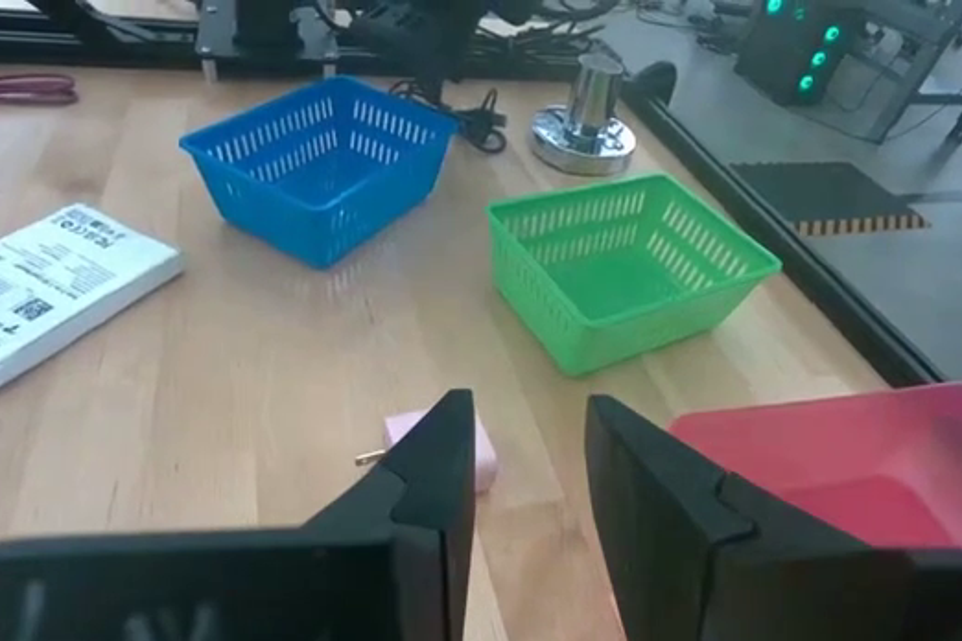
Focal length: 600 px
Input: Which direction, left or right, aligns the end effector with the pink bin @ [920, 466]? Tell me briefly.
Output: Right, judging by the image.
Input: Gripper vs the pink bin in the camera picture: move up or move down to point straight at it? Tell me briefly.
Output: Down.
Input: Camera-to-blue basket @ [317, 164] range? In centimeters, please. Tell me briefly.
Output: Approximately 46.1 cm.
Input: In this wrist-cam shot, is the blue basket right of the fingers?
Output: nope
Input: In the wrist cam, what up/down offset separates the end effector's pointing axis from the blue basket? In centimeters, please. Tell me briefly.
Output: 1.1 cm up.
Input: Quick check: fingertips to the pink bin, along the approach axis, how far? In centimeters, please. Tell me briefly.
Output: 17.4 cm from the fingertips.
